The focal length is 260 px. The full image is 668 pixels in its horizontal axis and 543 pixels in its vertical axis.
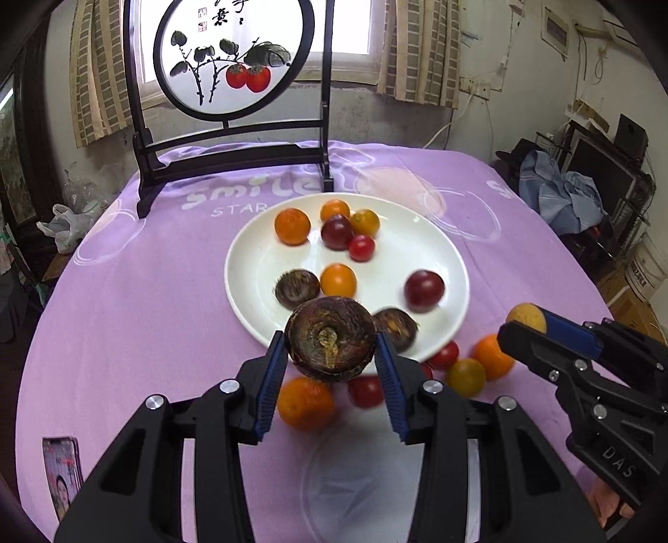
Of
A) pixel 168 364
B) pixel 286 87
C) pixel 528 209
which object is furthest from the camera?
pixel 528 209

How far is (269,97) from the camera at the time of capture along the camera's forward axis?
314 millimetres

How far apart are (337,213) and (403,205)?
0.425 feet

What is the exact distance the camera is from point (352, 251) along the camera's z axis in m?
0.282

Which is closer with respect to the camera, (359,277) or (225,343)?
(225,343)

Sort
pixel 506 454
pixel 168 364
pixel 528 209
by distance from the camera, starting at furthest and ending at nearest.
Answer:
pixel 528 209
pixel 168 364
pixel 506 454

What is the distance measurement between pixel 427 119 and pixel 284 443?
1.219m

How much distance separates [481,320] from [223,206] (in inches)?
15.05

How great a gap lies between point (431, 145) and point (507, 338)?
1.156 metres

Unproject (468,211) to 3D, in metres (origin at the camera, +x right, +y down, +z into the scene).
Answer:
(0.237, -0.108, 0.384)

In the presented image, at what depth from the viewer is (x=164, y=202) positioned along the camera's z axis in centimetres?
38.7

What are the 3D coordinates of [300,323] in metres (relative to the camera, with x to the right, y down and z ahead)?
(-0.013, 0.022, 0.112)

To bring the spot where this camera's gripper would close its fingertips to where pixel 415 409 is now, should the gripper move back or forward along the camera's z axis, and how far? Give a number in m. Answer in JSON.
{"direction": "back", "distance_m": 0.060}

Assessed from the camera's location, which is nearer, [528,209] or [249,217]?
[249,217]

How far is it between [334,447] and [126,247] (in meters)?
0.380

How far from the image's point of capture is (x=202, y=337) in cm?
22.2

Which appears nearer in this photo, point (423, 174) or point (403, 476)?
point (403, 476)

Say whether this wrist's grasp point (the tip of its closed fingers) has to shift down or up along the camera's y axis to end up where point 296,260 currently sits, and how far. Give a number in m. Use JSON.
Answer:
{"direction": "up", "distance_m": 0.052}

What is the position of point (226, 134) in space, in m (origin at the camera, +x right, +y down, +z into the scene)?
(-0.176, -0.240, 0.365)

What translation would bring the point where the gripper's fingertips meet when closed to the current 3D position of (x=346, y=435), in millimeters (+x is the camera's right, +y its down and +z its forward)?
(13, 90, 41)

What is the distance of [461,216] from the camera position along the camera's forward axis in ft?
1.225

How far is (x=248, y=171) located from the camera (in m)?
0.448

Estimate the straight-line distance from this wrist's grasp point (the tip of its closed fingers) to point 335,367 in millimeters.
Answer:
27

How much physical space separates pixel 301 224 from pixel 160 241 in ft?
0.693

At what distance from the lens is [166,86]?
29.5 cm

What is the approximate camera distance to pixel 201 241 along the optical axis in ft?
1.016

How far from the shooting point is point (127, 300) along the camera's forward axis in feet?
0.782
